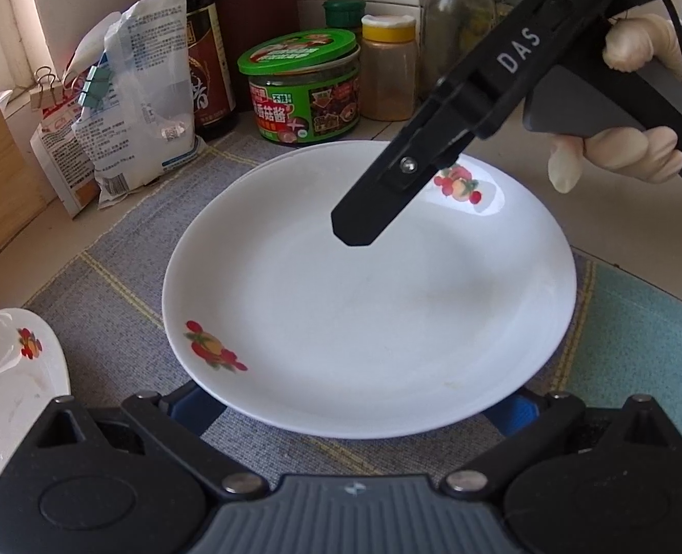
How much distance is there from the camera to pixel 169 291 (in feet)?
0.492

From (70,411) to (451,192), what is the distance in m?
0.192

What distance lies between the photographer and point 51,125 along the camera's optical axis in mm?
244

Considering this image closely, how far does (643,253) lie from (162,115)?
1.271ft

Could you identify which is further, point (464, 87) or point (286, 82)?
point (286, 82)

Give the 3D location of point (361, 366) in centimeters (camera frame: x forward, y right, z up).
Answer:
(14.9, 0.8, -3.5)

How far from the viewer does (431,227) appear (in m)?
0.195

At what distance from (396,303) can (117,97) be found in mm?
265

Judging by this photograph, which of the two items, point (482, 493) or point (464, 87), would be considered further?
point (464, 87)

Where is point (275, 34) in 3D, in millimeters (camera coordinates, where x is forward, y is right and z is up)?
(335, -70, 249)

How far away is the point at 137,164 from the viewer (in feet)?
0.908

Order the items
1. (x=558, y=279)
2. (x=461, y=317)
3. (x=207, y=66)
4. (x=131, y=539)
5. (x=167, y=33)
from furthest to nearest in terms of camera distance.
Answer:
(x=207, y=66)
(x=167, y=33)
(x=461, y=317)
(x=558, y=279)
(x=131, y=539)

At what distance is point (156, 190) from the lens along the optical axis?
28.8 cm

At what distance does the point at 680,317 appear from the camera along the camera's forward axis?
0.176 m

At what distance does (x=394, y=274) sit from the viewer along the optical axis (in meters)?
0.183

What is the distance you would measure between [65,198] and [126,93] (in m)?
0.107

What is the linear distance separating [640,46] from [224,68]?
1.065 feet

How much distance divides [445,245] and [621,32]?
0.136 metres

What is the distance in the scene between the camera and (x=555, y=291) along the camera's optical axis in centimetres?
12.8

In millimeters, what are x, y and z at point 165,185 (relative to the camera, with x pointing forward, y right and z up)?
(291, -147, 76)

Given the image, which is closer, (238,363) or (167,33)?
(238,363)

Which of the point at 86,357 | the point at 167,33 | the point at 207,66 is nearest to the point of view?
the point at 86,357

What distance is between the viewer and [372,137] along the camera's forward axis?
1.037 feet
